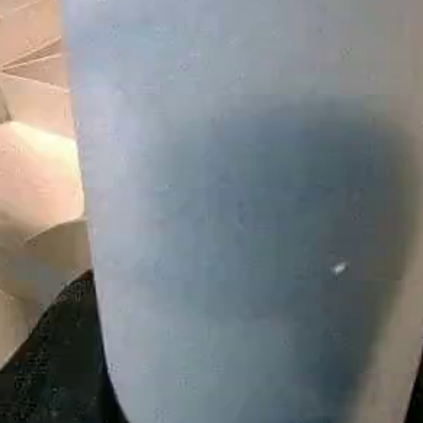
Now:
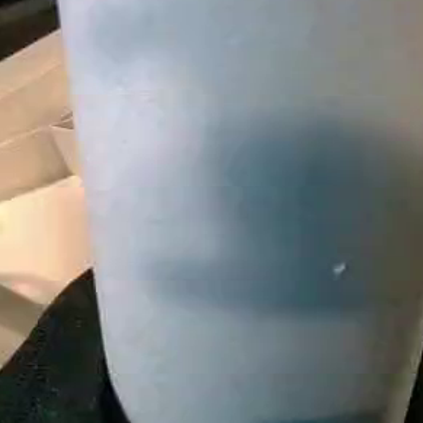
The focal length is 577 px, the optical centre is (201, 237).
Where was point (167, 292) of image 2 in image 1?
moved
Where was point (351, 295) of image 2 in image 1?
on the gripper
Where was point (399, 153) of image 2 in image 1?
on the gripper
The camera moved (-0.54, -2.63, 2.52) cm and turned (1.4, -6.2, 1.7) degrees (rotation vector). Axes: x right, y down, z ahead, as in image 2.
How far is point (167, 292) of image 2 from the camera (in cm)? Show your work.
Match in image 1: it moved, so can't triangulate
Estimated depth ≈ 5.7 cm
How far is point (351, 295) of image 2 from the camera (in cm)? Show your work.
Match in image 1: it moves with the camera, so can't triangulate
Estimated depth ≈ 5.5 cm
